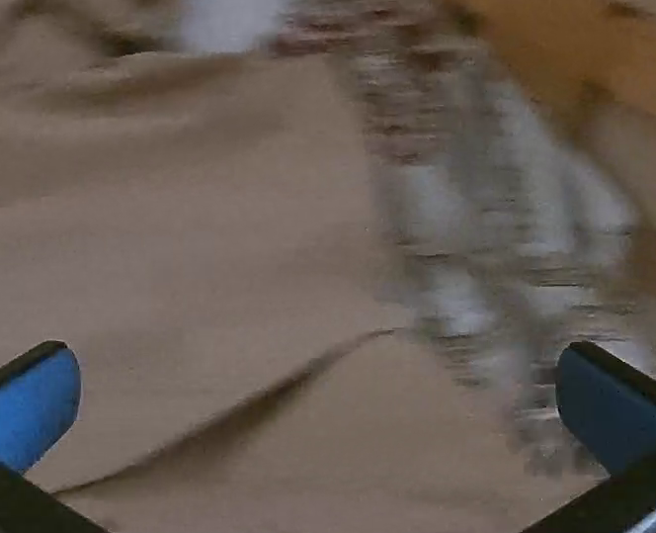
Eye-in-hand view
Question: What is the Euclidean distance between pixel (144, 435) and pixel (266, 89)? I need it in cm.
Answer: 24.5 cm.

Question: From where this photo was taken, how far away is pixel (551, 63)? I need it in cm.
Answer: 47.7 cm.

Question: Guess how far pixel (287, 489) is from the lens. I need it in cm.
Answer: 27.1 cm.

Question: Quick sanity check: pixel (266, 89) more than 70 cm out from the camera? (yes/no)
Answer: No.

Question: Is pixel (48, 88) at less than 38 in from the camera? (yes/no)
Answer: Yes.

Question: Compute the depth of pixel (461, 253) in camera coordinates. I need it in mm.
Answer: 421 mm.

